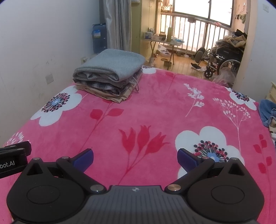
Q1. Which is nearer to us in this shot, the pink floral blanket seen at column 154, row 110 or the wheelchair seen at column 223, row 61?
A1. the pink floral blanket

Q2. Which is nearer to us in this shot, the point at column 115, row 182 or the folding table seen at column 162, row 41?
A2. the point at column 115, row 182

Q3. Which is nearer to us in this shot, the point at column 142, row 137 or the point at column 169, row 96?
A3. the point at column 142, row 137

Q4. Which is nearer to us in this shot, the point at column 27, row 107 or the point at column 191, row 34?
A4. the point at column 27, row 107

